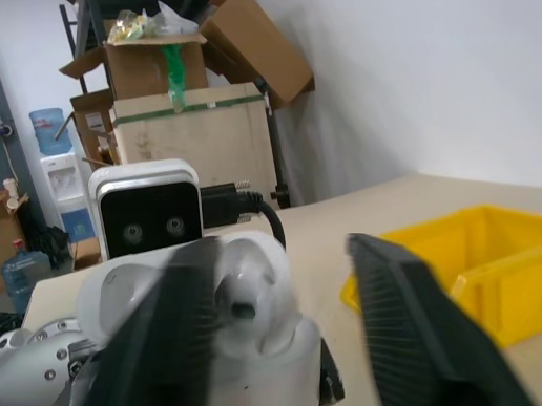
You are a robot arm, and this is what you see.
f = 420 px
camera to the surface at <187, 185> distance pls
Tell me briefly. Roughly 19.3 centimeters.
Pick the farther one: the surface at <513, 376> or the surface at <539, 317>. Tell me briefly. the surface at <539, 317>
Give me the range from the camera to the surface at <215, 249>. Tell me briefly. Estimated at 8.5 centimeters.
